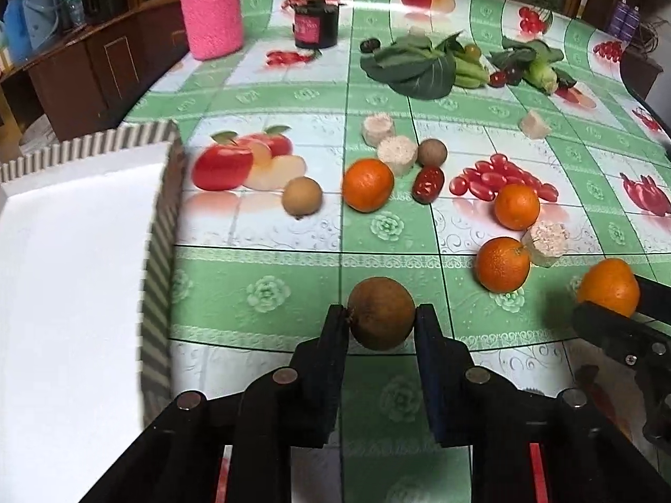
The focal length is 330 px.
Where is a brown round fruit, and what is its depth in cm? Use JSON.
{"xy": [382, 309], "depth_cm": 11.0}
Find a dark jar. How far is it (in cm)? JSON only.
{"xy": [315, 17], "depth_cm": 32.4}
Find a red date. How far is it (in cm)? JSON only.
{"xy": [429, 183], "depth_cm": 20.5}
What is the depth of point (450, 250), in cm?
19.3
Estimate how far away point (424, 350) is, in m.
0.094
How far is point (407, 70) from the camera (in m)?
0.304
